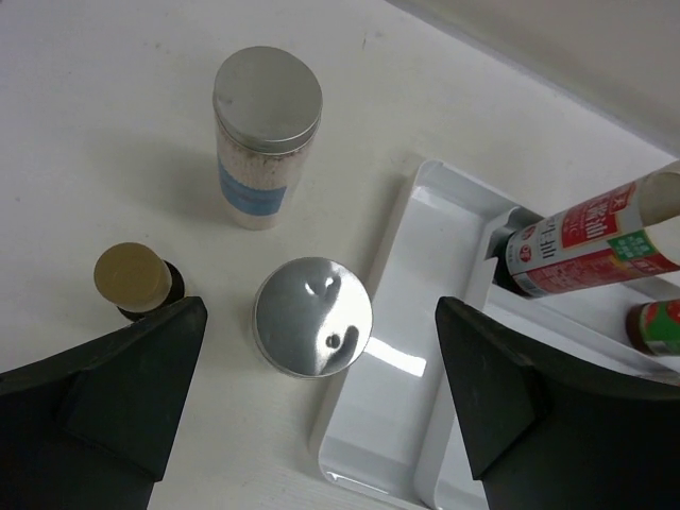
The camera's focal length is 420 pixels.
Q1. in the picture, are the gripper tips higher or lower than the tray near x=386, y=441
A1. Higher.

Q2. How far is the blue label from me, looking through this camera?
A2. 0.289 m.

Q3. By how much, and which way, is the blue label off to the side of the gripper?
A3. 0.048 m left.

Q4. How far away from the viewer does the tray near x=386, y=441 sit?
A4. 0.335 m.

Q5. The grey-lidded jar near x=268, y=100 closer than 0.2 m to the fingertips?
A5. Yes.

